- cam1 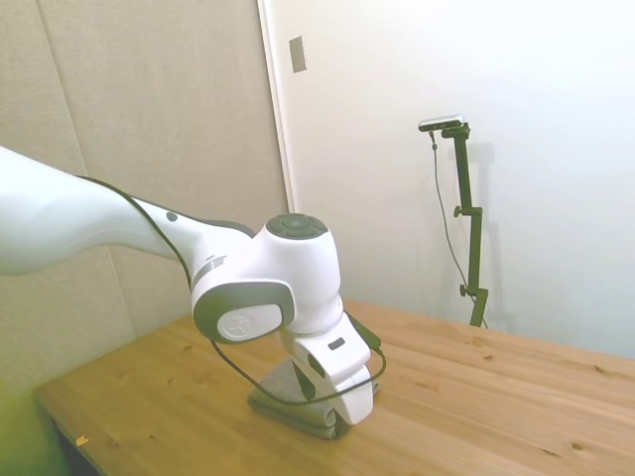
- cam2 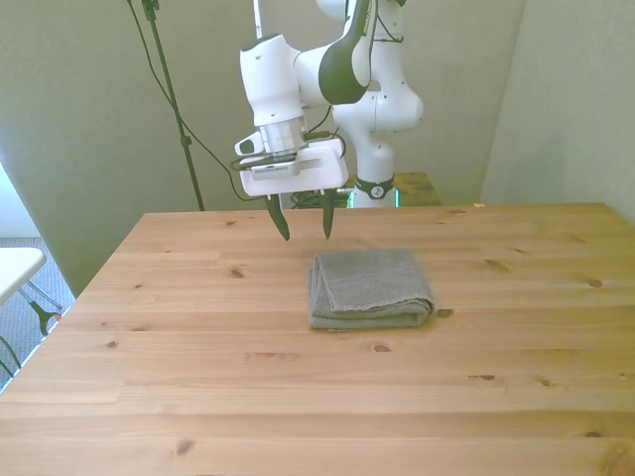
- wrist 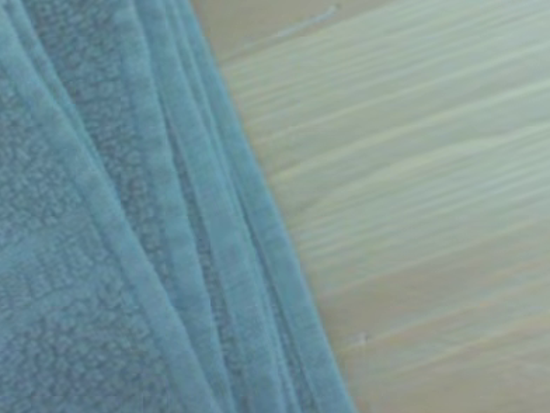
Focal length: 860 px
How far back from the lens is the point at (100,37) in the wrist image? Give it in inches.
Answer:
~7.9 inches
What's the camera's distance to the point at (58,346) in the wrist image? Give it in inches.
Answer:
~7.5 inches
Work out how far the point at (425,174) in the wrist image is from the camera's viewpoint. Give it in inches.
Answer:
~7.8 inches
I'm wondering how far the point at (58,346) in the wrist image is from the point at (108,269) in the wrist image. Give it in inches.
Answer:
~0.8 inches
